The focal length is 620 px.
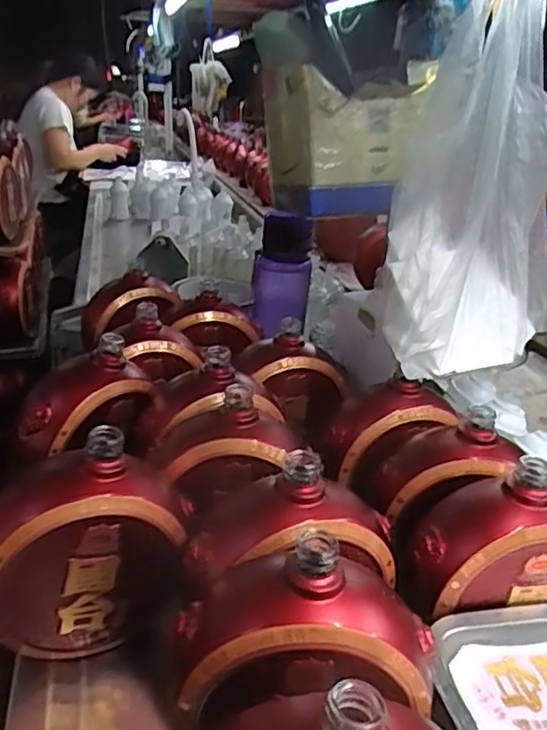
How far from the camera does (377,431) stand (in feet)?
1.72

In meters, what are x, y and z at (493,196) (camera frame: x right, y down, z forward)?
(0.173, -0.133, 0.488)

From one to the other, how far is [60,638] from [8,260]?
724mm

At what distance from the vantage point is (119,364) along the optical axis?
1.718 feet

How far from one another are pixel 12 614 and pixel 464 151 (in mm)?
465

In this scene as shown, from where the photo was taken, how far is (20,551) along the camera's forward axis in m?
0.36

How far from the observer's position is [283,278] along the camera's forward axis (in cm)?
81.5

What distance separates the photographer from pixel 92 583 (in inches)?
15.19

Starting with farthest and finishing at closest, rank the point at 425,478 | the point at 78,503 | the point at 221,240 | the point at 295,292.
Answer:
the point at 221,240
the point at 295,292
the point at 425,478
the point at 78,503

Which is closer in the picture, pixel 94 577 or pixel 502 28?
pixel 94 577

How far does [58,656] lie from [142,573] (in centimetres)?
8.2

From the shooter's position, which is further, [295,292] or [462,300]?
[295,292]

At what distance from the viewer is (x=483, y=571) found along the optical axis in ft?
1.29

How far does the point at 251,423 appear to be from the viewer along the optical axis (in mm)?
463

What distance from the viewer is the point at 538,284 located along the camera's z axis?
23.13 inches

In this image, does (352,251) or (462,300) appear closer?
(462,300)

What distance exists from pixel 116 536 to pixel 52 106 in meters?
2.38

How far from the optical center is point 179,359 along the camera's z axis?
63.4cm

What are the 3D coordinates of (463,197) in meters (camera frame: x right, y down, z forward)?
(0.153, -0.135, 0.497)

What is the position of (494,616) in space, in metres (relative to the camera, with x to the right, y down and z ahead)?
(0.140, 0.160, 0.399)

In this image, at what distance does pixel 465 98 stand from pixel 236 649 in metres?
0.43

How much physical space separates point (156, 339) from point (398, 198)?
272 mm

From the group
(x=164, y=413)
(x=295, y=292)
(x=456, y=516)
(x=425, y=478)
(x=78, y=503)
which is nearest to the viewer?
(x=78, y=503)
